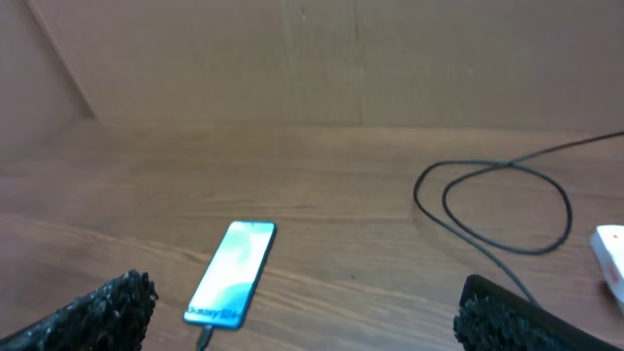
- Can u tell how long the phone is
A) 6.1 inches
B) 3.5 inches
C) 10.7 inches
- A
